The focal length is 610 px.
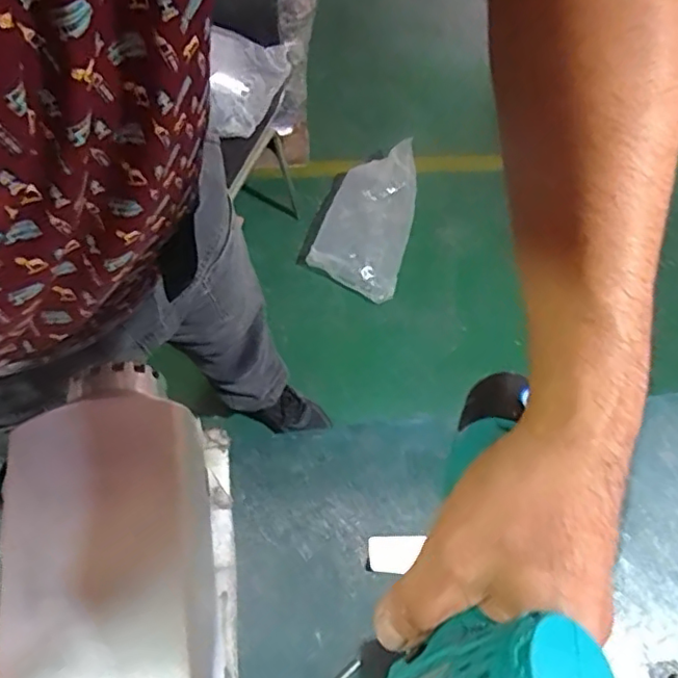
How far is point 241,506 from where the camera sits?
0.637m

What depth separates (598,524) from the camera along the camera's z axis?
9.31 inches

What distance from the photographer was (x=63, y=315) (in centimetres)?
42.1

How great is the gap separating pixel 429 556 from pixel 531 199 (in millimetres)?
163

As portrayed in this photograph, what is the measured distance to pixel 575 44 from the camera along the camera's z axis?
0.812 ft

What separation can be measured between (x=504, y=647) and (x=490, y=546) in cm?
4.1

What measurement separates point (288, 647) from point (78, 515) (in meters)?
0.256

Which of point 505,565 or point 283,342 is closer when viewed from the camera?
point 505,565

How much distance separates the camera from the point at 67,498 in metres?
0.449

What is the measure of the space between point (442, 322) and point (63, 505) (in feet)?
3.712

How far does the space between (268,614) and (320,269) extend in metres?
1.124

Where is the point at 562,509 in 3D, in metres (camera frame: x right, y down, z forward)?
(0.085, 0.064, 0.231)

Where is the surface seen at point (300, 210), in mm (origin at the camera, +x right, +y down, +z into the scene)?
(-108, -354, 1682)

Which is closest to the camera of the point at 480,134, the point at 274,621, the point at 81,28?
the point at 81,28

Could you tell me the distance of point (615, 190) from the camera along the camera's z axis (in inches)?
9.52

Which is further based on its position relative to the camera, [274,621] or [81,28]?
[274,621]

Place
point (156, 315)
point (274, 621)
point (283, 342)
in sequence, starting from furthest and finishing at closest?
point (283, 342), point (156, 315), point (274, 621)

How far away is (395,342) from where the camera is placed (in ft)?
4.857

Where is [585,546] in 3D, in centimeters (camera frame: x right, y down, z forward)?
(9.5, 8.0, 23.5)

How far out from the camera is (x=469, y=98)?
1.924m

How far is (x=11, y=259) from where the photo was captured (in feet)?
1.053

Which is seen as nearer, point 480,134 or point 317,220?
point 317,220

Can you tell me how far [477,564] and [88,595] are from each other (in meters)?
0.291
